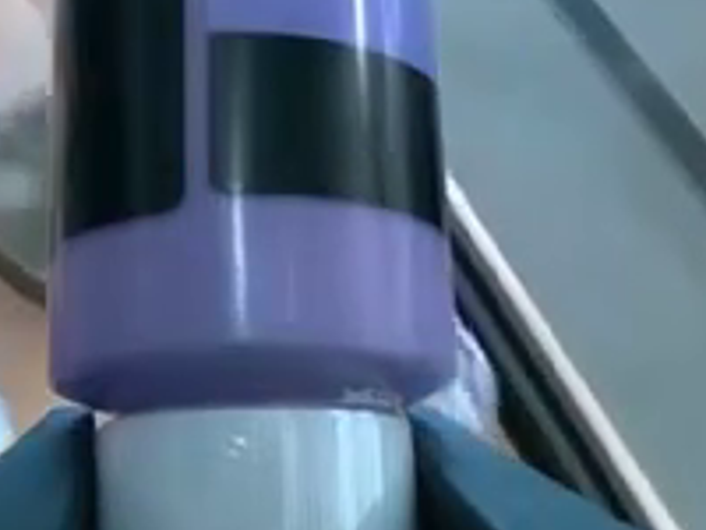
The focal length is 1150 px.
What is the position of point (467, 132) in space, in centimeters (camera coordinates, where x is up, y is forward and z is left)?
(19.7, 176.8, -16.2)

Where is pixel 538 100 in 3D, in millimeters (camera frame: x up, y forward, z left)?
(254, 1852, -276)

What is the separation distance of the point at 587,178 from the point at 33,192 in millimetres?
1458

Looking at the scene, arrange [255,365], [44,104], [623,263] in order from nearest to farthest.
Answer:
[255,365] < [44,104] < [623,263]

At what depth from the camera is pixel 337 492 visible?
83 mm

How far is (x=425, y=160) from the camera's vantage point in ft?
0.304

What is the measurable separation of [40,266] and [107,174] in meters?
0.317

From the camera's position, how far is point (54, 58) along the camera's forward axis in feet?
0.310

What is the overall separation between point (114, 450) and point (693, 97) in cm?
197.2

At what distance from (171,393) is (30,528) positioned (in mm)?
14

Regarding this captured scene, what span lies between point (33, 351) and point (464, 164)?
1.377m

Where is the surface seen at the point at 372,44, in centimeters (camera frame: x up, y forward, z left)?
(1.7, 9.0, -0.1)

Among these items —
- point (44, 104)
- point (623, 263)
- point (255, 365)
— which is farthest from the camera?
point (623, 263)

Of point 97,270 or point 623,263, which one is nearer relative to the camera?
point 97,270

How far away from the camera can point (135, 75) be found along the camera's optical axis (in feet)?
0.283

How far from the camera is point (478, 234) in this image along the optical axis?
45.8 cm

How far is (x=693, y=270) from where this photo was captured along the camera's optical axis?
174.4cm

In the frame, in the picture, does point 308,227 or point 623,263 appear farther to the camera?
point 623,263

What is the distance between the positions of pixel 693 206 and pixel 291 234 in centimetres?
180.5

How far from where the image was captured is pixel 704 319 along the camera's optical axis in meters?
1.692

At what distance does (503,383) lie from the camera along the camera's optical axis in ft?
1.389

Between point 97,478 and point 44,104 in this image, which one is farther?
point 44,104

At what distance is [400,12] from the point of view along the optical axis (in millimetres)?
93
